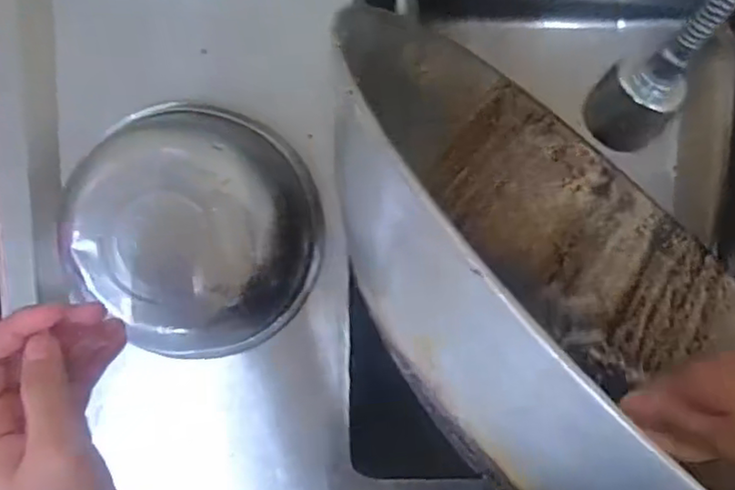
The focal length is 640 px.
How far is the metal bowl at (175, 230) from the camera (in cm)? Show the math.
Edges: (59, 230), (322, 230)
Actual span ≈ 19.5 cm
Span in pixels = 322 - 59 = 263 px
Depth = focal length · actual span / span in pixels = 640 · 19.5 / 263 = 47.5 cm
